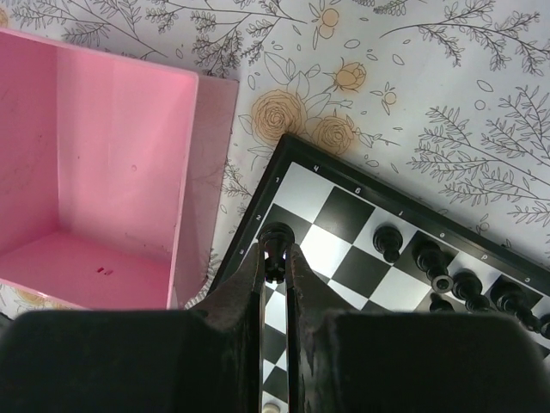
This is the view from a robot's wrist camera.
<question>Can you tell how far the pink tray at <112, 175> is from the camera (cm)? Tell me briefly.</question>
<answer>Looking through the camera, the pink tray at <112, 175> is about 27.3 cm away.</answer>
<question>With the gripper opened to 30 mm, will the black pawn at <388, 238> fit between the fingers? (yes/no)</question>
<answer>Yes</answer>
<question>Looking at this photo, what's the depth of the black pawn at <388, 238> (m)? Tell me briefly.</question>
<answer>The estimated depth of the black pawn at <388, 238> from the camera is 0.221 m.</answer>
